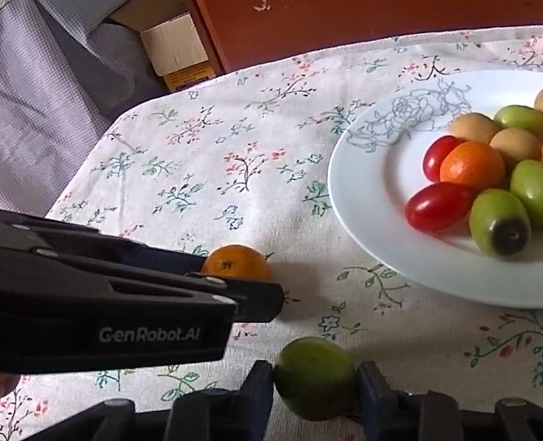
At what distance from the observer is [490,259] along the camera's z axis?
176 mm

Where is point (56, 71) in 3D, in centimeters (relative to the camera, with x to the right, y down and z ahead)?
(-28.4, -20.0, 52.0)

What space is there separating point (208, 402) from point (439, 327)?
115mm

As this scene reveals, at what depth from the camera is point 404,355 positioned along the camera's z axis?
0.167 metres

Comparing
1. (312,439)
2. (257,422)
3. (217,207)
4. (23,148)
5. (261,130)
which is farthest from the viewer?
(23,148)

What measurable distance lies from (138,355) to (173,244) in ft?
0.557

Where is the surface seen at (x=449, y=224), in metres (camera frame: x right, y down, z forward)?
(0.080, 0.001, 0.190)

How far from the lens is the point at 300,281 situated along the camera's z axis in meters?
0.218

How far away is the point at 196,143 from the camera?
372mm

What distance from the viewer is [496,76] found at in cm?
27.7

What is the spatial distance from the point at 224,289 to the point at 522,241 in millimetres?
119

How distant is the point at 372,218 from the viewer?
0.213m

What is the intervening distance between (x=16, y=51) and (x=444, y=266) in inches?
23.00

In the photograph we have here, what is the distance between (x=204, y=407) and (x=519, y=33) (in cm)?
39.1

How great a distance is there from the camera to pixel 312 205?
0.256 m

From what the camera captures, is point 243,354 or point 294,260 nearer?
point 243,354

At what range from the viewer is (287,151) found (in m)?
0.306

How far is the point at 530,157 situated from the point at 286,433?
0.171 metres

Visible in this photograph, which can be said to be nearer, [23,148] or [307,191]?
[307,191]

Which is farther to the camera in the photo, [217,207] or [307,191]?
[217,207]

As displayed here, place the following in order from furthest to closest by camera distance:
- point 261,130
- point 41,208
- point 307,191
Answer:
point 41,208 → point 261,130 → point 307,191

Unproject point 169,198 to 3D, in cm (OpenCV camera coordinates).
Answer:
(-7.4, -1.7, 32.0)

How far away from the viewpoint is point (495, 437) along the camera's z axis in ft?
0.244
